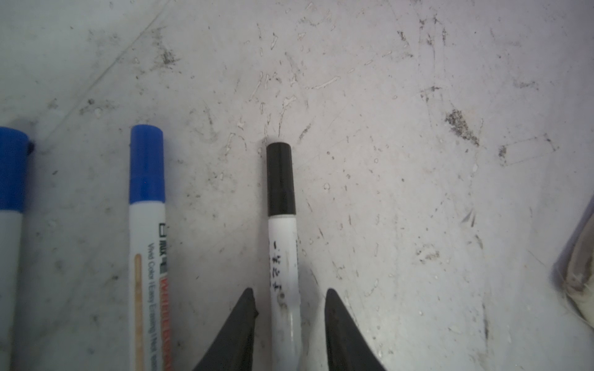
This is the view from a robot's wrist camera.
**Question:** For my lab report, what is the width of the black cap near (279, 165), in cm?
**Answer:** It's about 1.3 cm across.

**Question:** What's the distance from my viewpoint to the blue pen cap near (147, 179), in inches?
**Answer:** Looks like 3.7 in.

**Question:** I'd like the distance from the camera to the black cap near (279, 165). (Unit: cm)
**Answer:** Roughly 10.4 cm.

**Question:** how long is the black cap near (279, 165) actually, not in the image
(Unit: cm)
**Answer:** Roughly 3.5 cm at its longest.

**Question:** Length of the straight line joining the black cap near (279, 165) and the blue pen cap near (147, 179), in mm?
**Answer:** About 59 mm, straight-line.

